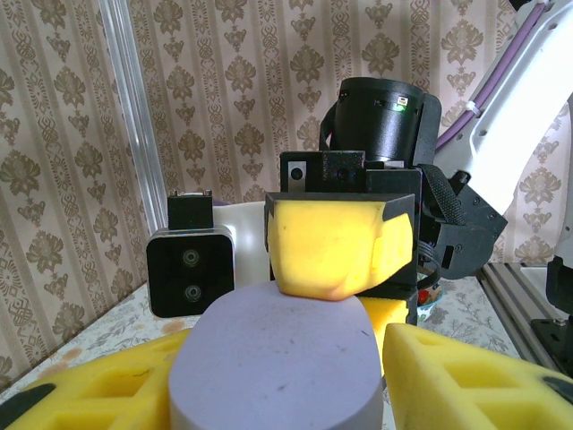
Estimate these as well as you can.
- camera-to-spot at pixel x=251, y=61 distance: 0.711 m
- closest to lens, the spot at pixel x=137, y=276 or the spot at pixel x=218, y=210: the spot at pixel x=218, y=210
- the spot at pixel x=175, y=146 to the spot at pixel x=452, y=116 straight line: 0.593 m
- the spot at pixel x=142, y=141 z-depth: 0.800 m
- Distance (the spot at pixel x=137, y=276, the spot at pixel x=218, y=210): 0.704 m
